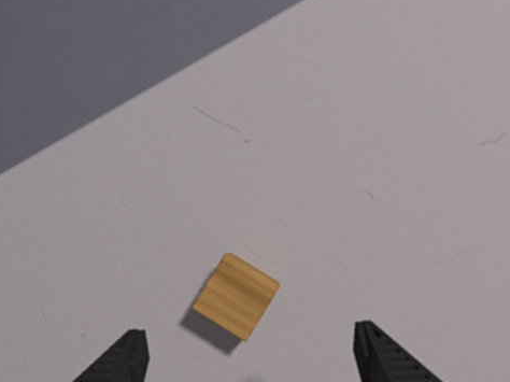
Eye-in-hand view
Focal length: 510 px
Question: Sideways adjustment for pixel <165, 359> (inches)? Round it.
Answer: I'd say 2 in left.

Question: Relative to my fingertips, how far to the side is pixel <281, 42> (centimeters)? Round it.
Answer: It's 2 cm right.

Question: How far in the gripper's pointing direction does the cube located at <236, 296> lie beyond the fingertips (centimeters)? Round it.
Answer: Around 7 cm forward.

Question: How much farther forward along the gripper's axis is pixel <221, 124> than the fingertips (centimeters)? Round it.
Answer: About 14 cm.

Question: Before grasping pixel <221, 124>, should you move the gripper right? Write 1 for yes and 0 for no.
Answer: 0

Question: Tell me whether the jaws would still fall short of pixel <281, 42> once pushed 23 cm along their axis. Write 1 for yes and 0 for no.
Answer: 0

